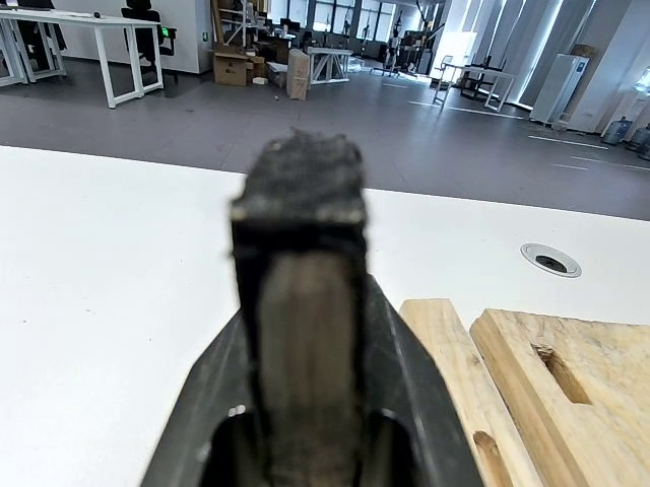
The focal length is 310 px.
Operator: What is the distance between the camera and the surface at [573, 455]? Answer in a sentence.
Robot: Looking through the camera, the surface at [573, 455] is about 141 mm away.
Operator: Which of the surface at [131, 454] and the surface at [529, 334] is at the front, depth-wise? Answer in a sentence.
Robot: When the surface at [131, 454] and the surface at [529, 334] are compared by distance to the camera, the closer is the surface at [131, 454].
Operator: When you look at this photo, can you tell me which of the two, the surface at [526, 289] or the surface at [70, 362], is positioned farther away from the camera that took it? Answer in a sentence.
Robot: Comparing the surface at [526, 289] with the surface at [70, 362], the object at greater depth is the surface at [526, 289].
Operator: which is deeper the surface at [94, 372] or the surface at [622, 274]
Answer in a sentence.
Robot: Between the surface at [94, 372] and the surface at [622, 274], the one lying at greater depth is the surface at [622, 274].
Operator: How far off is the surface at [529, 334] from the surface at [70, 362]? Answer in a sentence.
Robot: The distance of the surface at [70, 362] from the surface at [529, 334] is about 277 mm.
